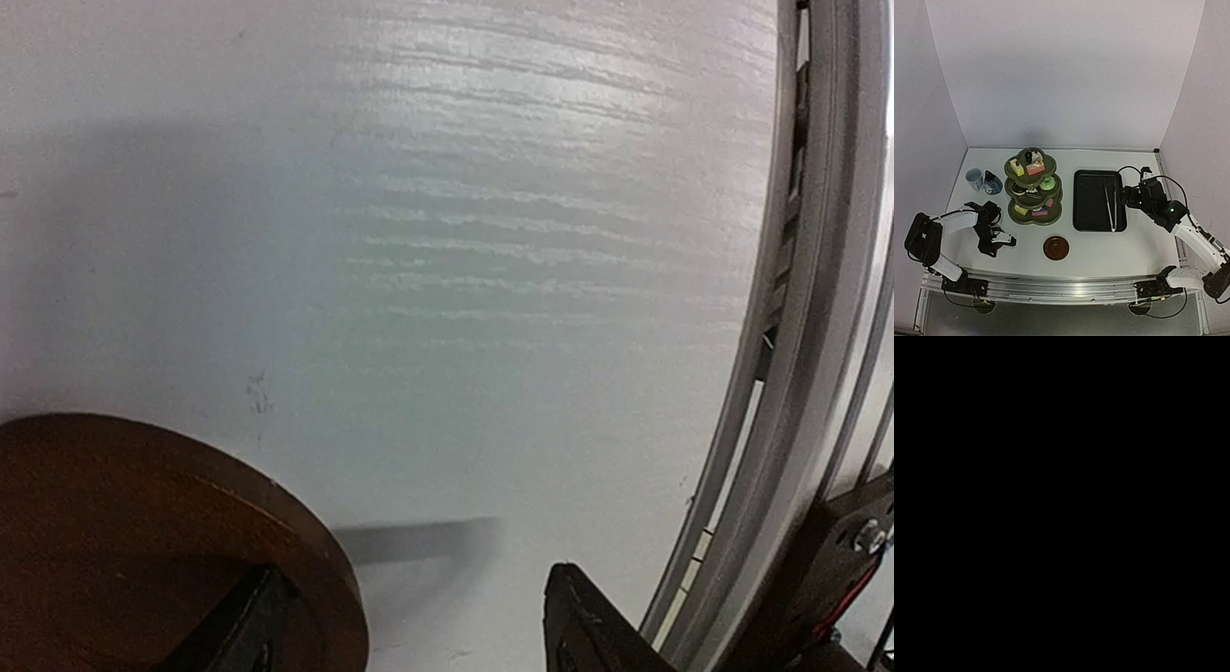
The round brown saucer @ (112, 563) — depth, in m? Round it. Its depth is about 0.09 m.
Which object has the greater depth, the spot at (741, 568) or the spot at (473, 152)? The spot at (741, 568) is more distant.
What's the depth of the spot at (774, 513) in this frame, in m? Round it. About 0.14 m.
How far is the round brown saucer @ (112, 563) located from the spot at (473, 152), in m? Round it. Roughly 0.11 m.
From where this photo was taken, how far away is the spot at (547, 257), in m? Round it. Around 0.10 m.
